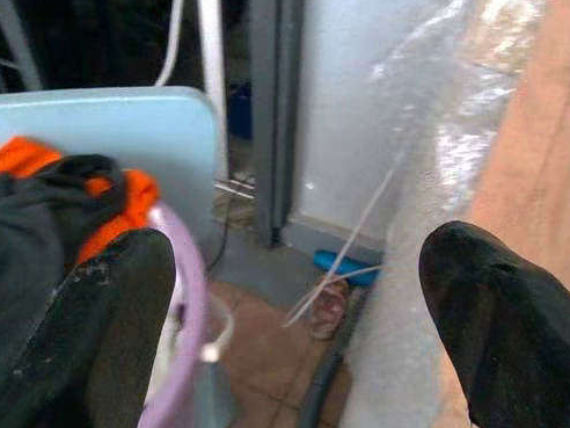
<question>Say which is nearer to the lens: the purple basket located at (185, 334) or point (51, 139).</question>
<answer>the purple basket located at (185, 334)</answer>
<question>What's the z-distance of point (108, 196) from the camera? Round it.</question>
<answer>about 37 cm</answer>
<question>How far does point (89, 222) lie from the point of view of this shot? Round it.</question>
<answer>about 35 cm</answer>
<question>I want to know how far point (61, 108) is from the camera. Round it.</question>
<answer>about 41 cm</answer>
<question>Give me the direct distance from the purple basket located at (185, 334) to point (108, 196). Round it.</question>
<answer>about 13 cm</answer>
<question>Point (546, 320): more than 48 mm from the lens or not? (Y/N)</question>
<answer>Y</answer>
